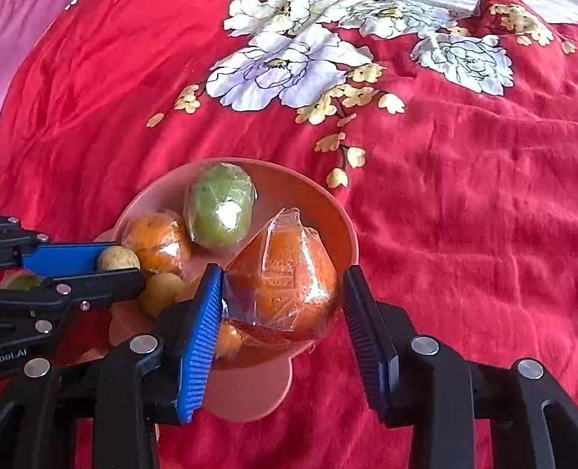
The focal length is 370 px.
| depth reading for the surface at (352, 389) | 151mm |
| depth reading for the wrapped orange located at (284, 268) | 107mm |
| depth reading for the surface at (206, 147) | 266mm |
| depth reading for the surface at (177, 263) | 201mm |
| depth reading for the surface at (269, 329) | 105mm |
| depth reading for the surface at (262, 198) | 222mm |
